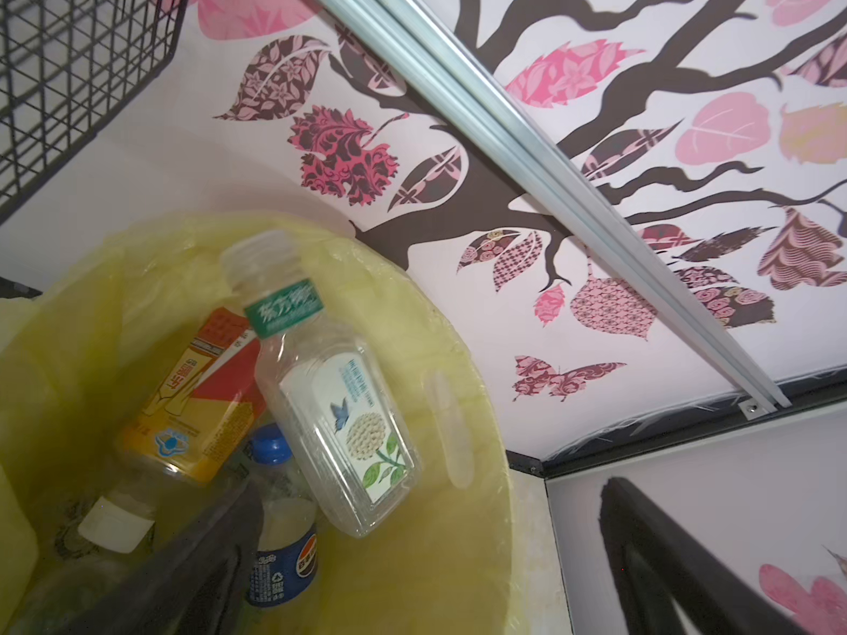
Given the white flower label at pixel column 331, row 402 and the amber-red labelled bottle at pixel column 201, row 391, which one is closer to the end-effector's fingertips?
white flower label
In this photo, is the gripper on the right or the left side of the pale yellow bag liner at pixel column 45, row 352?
right
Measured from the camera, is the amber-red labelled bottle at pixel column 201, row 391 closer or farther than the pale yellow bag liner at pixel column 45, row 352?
farther
